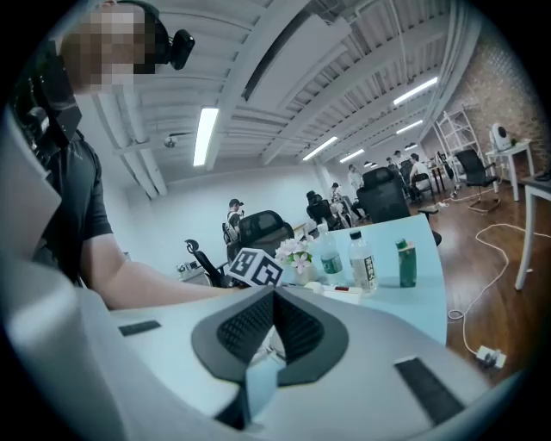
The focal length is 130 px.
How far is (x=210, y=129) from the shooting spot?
1.36m

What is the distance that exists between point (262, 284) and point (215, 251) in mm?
2800

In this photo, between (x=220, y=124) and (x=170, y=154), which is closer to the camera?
(x=220, y=124)

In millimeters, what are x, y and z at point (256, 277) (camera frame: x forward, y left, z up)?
(211, 32, -98)

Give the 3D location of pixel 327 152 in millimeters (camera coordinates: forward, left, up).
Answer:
(4711, -2110, 2774)

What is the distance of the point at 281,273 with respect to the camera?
24.2cm

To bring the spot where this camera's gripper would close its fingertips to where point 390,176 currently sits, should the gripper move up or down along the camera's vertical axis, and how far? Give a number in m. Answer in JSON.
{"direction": "up", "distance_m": 0.485}

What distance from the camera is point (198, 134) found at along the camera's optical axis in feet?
4.44

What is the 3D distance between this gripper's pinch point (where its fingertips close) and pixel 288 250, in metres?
0.40

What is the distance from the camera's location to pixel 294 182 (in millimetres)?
4048

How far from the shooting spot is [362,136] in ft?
12.05

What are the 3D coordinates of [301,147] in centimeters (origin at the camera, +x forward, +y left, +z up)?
(388.5, -86.0, 237.8)

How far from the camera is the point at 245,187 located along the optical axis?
10.539 ft

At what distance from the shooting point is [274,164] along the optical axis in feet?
12.41

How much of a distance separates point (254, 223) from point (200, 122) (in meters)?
1.40

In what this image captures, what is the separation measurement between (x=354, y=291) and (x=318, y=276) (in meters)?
0.25

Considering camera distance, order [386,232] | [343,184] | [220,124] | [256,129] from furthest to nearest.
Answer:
[343,184] → [256,129] → [220,124] → [386,232]

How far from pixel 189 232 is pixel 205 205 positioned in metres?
0.67

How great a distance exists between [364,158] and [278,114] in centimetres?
401.6

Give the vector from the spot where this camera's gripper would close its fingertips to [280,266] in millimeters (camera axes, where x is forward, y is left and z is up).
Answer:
(140, -16, -37)

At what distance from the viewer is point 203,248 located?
2.54 metres

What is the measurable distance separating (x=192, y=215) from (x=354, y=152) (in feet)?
19.19

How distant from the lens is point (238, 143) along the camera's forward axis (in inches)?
105.88

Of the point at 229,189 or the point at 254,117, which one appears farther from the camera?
the point at 229,189

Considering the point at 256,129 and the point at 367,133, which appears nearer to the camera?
the point at 256,129

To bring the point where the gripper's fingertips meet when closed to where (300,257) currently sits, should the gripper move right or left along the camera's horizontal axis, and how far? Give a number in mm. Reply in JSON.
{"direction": "right", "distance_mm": 102}

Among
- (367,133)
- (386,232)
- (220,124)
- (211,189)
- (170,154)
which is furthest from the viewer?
(367,133)
